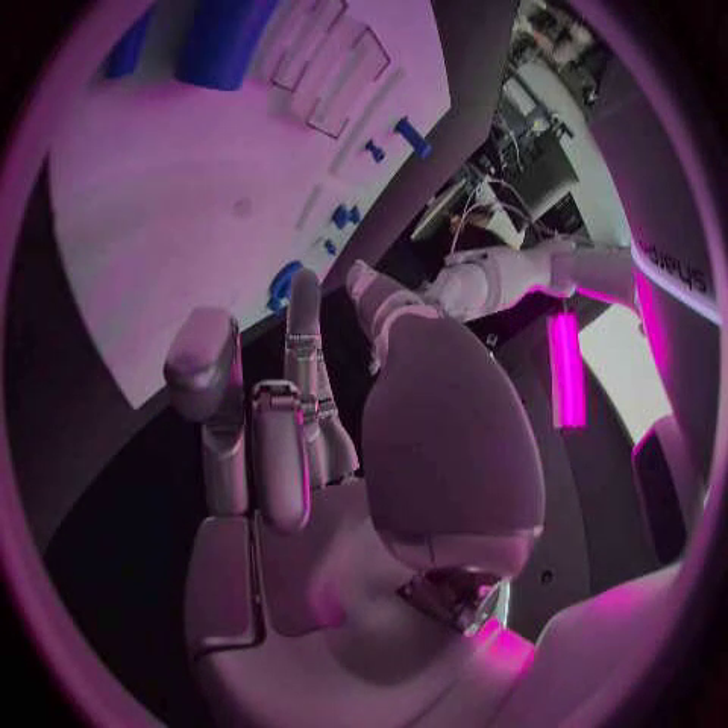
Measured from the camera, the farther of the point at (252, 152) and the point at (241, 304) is the point at (241, 304).
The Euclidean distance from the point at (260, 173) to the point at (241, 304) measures 15.0 cm.
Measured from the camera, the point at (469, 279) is 32.0 cm away.
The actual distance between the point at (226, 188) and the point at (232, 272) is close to 8.4 cm.
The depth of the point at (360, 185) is 22.8 cm.
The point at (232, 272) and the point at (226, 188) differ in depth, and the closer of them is the point at (226, 188).
